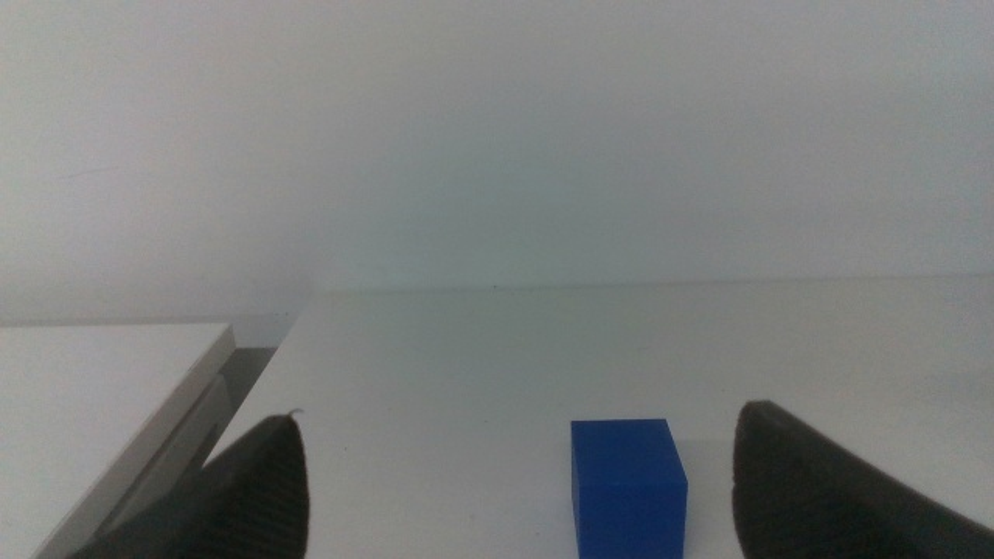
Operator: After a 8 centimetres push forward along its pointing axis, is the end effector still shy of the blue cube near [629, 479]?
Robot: Yes.
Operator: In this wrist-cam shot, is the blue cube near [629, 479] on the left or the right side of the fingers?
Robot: right
